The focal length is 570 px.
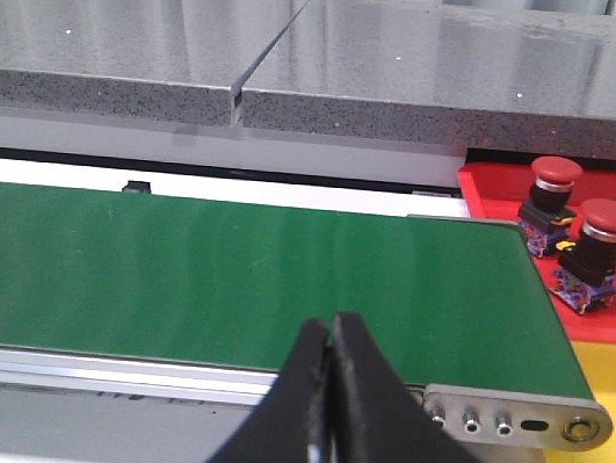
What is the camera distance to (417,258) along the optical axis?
33.7 centimetres

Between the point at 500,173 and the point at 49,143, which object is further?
the point at 49,143

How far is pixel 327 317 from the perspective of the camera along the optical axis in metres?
0.289

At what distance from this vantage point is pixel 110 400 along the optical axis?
0.325m

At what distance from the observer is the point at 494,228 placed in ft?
1.215

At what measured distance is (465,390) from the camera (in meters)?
0.249

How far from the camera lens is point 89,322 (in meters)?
0.278

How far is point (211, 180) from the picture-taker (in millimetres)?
571

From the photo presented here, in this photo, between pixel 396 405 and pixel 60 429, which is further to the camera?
pixel 60 429

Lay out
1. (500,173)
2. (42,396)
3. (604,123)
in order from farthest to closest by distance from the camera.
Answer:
(500,173)
(604,123)
(42,396)

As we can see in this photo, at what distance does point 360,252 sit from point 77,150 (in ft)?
1.220

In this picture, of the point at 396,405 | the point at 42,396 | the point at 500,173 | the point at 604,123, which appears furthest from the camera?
the point at 500,173

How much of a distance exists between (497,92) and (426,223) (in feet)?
0.789

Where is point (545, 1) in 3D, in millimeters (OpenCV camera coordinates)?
(482, -465, 1133)

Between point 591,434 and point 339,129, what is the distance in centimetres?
34.3

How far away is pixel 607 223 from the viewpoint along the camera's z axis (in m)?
0.369

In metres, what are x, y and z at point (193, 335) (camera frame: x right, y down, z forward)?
(-0.054, 0.049, 0.273)

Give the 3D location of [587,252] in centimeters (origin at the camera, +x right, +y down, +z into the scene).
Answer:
(19.0, 1.4, 38.6)

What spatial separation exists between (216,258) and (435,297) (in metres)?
0.124

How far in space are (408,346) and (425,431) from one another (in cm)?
20.4

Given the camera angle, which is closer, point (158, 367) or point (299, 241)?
point (158, 367)

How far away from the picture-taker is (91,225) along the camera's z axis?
0.352m
